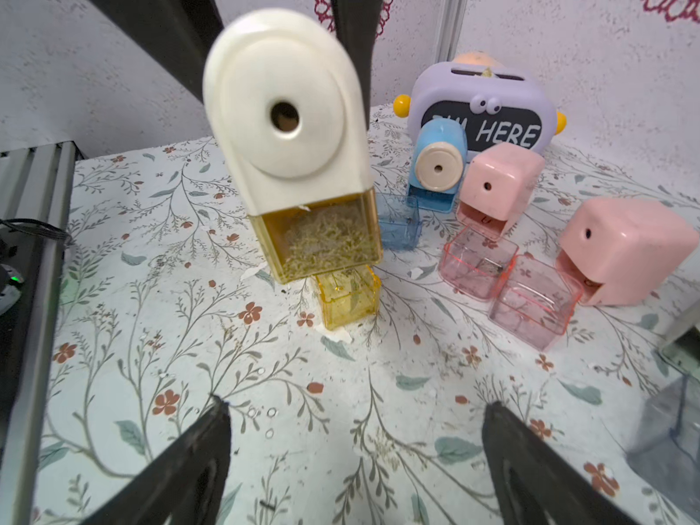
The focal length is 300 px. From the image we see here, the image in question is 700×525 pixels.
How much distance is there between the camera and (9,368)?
0.202 metres

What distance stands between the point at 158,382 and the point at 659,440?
12.02 inches

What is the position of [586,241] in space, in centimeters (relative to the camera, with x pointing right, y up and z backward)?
(19.4, 1.6, -23.5)

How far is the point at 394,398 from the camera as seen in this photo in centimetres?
20.1

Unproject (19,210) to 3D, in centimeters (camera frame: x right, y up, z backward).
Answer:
(-35.9, 5.2, -33.0)

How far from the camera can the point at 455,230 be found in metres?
0.330

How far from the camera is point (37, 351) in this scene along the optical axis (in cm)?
21.9

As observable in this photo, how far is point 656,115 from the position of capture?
426 millimetres

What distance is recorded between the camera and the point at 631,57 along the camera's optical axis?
1.406 feet

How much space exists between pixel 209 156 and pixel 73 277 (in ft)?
0.740

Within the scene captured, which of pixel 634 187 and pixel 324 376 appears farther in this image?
pixel 634 187

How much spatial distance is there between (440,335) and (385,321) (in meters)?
0.046

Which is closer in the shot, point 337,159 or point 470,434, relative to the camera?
point 337,159

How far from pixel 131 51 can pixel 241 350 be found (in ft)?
1.509

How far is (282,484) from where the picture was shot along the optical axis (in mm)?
168

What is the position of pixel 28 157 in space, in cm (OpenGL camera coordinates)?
(-44.0, 13.4, -41.5)

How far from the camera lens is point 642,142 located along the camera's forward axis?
0.449 m

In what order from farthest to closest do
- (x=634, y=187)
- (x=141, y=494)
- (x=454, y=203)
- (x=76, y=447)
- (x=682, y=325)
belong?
(x=634, y=187), (x=454, y=203), (x=682, y=325), (x=76, y=447), (x=141, y=494)

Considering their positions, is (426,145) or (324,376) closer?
(324,376)

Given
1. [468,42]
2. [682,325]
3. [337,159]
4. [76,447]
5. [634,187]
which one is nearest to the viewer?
[337,159]

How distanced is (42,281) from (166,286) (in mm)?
104

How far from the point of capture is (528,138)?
39.4cm

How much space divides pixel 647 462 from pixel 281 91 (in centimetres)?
25.6
